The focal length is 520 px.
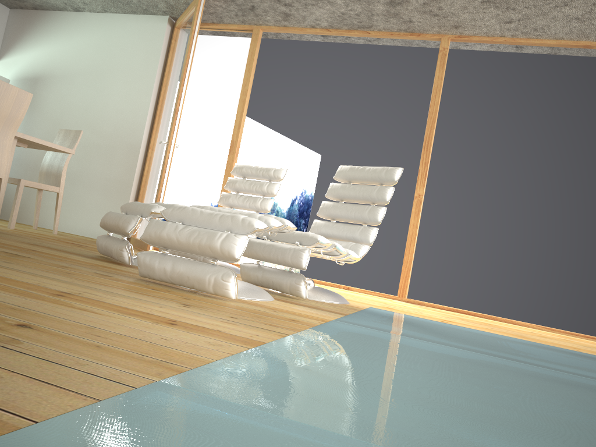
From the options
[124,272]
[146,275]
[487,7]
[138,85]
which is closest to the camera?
[146,275]

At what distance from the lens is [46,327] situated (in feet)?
3.94

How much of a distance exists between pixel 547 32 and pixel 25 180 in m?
4.64

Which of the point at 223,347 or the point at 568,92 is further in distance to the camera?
the point at 568,92

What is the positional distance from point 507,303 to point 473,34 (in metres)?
2.37

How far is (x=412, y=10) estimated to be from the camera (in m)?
4.38

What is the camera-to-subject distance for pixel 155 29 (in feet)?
18.0

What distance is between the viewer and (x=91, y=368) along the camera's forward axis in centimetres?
95

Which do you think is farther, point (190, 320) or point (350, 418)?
point (190, 320)

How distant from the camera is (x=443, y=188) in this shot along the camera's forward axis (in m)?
4.56

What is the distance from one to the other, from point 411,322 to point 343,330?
3.19 feet

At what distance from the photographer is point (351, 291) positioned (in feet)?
14.9

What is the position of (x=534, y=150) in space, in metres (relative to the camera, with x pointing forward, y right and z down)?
(4.38, 2.01, -0.49)

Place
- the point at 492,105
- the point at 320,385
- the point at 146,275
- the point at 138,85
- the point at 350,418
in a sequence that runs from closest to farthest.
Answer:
the point at 350,418, the point at 320,385, the point at 146,275, the point at 492,105, the point at 138,85

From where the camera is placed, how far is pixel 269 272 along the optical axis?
3.09 m

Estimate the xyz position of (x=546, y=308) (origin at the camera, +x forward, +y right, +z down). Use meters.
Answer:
(4.20, 2.03, 0.82)

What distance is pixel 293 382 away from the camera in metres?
1.12

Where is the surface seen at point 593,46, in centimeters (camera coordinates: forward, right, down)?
(435, 249, -136)

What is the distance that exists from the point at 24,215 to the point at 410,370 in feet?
17.6

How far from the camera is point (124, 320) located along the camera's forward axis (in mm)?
1441

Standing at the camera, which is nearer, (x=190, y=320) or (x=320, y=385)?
(x=320, y=385)

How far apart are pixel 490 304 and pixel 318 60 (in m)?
2.77

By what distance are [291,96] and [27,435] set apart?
15.3 ft
